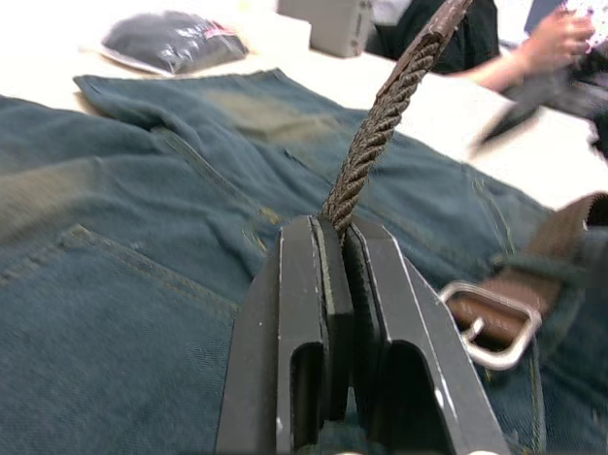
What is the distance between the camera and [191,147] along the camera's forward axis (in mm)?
313

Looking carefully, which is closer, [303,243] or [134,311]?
[303,243]

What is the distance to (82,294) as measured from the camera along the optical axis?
0.191 meters

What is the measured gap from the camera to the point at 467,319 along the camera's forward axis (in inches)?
7.24

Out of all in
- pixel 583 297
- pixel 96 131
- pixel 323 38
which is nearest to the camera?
pixel 583 297

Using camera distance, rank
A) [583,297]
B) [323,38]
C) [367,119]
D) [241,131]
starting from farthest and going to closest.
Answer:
1. [323,38]
2. [241,131]
3. [583,297]
4. [367,119]

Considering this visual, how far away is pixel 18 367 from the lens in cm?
15.7

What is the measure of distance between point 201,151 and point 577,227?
0.277 metres

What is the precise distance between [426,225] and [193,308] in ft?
0.606

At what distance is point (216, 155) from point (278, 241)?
25.3 centimetres

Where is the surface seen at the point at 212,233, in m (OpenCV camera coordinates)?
(-0.057, 0.004, 0.239)

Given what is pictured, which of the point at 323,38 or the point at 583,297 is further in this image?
the point at 323,38

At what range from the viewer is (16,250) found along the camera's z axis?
0.686 ft

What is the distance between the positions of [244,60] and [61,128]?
1.321ft

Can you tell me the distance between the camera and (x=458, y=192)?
34.9cm

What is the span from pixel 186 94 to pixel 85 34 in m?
0.254

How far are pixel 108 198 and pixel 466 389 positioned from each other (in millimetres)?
255

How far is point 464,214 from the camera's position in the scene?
0.314 meters

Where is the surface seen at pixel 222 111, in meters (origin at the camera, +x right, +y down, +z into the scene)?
(-0.089, -0.128, 0.419)

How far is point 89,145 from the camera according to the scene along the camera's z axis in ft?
0.986

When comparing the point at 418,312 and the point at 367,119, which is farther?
the point at 367,119

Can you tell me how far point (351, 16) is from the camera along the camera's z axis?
0.719 meters

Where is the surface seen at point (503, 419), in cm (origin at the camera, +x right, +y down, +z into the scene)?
(8.5, 8.1, 16.0)
